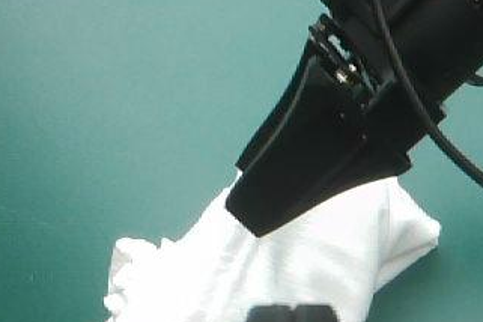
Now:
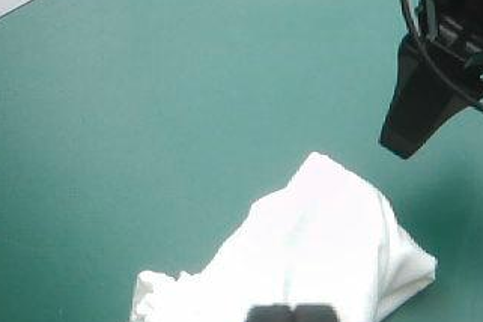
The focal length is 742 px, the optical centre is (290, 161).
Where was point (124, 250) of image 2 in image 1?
[99, 211]
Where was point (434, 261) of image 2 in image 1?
[437, 226]
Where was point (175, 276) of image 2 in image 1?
[156, 242]
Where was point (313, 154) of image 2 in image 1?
hidden
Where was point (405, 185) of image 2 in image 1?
hidden
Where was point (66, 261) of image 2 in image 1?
[38, 222]
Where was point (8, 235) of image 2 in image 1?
out of view
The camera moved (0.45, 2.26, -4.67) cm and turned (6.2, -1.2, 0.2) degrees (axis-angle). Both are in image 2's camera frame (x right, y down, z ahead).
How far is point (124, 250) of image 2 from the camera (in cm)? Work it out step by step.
Match in image 1: (99, 211)
Lens distortion: small
Without the rotation = (99, 211) rotated by (-6.2, 1.2, -0.2) degrees = (113, 293)
Parallax in y = 293 − 250 = 43 px
Pixels from centre = 293 − 161 = 132 px
Depth = (focal length × move down − pixels from centre × move ahead) ÷ parallax = (742 × 2.26 − 132 × (-4.67)) ÷ 43 = (1676.92 − (-616.44)) ÷ 43 = 2293.36 ÷ 43 = 53.3 cm
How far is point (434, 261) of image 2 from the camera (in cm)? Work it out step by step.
Match in image 1: (437, 226)
Lens distortion: small
Without the rotation = (437, 226) rotated by (-6.2, 1.2, -0.2) degrees = (456, 308)
Parallax in y = 308 − 261 = 47 px
Pixels from centre = 308 − 161 = 147 px
Depth = (focal length × move down − pixels from centre × move ahead) ÷ parallax = (742 × 2.26 − 147 × (-4.67)) ÷ 47 = (1676.92 − (-686.49)) ÷ 47 = 2363.41 ÷ 47 = 50.3 cm
